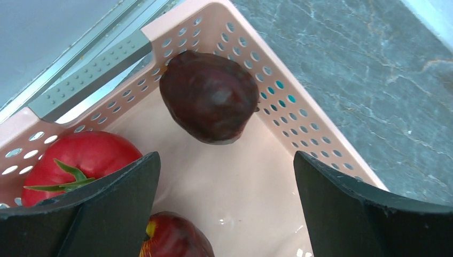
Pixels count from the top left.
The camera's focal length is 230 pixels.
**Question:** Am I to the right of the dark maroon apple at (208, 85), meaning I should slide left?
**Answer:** yes

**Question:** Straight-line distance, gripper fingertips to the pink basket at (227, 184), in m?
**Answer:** 0.090 m

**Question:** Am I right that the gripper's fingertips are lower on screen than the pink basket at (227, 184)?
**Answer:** no

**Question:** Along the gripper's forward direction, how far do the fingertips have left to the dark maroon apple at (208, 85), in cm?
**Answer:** 4.9 cm

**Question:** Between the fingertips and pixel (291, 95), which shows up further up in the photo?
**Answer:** pixel (291, 95)

